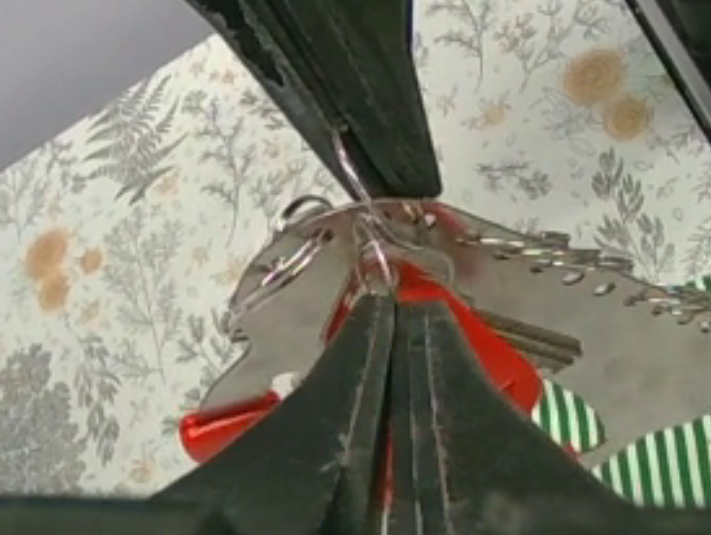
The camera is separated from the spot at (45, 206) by 842 mm.
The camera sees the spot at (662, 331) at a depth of 179 mm.
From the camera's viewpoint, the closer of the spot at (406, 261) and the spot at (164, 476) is the spot at (406, 261).
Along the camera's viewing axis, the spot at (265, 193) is 711 mm out.
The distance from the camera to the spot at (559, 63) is 623 mm.
